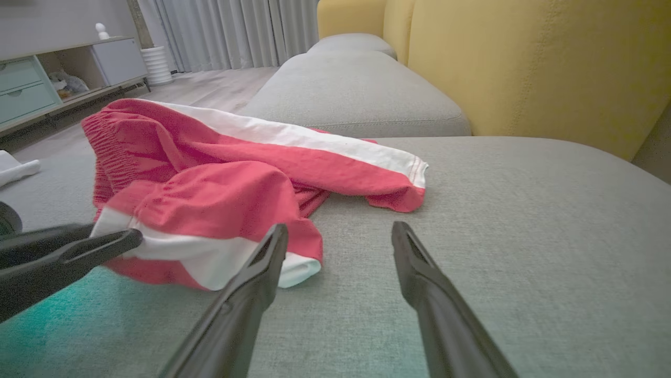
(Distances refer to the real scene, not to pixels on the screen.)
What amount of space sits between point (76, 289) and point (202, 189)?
0.118m

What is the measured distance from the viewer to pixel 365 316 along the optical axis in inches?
5.91

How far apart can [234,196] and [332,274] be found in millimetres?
80

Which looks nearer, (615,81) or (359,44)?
(615,81)

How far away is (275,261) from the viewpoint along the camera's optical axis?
0.290 feet

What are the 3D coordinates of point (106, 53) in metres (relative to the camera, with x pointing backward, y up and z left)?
(-2.051, 1.300, 1.910)

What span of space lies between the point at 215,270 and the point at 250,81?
2.944 m

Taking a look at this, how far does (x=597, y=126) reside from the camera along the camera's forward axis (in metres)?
0.457

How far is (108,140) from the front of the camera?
0.188 metres

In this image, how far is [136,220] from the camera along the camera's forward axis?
136 millimetres

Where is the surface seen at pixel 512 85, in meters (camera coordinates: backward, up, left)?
(-0.478, 0.235, -0.335)

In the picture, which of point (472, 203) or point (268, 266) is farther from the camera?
point (472, 203)

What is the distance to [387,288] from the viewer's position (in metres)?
0.164

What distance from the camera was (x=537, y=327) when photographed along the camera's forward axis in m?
0.142

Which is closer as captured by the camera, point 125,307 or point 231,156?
point 125,307

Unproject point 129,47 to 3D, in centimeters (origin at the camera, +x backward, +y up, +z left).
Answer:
(-226.3, 148.1, 188.0)

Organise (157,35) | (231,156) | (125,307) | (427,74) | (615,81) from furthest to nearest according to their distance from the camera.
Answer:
(157,35) > (427,74) > (615,81) > (231,156) > (125,307)

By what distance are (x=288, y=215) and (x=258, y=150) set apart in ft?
0.304

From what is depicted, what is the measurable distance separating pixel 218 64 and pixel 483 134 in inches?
149.25

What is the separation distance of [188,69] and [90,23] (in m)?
1.242

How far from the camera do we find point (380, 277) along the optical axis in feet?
0.557

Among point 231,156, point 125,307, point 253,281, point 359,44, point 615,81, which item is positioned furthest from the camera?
point 359,44

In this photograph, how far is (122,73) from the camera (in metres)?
2.208
